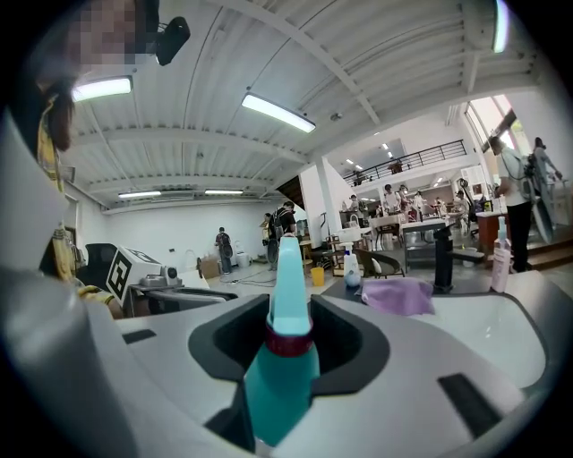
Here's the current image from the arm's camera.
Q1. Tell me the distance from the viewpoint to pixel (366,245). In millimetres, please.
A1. 2339 mm

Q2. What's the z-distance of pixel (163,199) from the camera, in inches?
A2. 128.2 in

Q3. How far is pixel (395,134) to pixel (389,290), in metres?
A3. 6.725 m

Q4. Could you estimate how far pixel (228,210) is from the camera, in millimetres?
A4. 5041 mm

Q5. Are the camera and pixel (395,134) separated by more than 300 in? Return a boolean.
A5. false

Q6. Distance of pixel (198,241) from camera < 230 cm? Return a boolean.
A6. false

